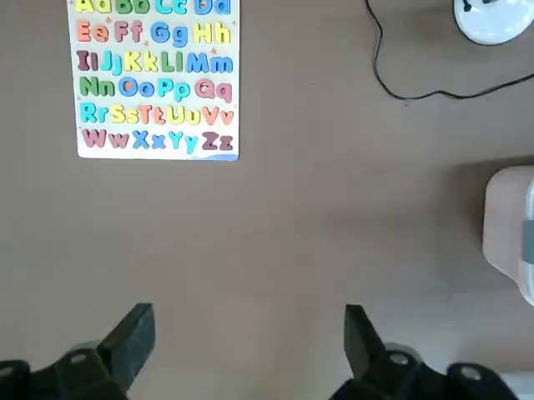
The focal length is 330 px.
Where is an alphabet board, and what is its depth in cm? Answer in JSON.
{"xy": [157, 79], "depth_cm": 57.6}
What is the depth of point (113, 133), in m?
0.596
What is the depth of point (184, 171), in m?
0.607
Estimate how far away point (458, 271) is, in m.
0.634
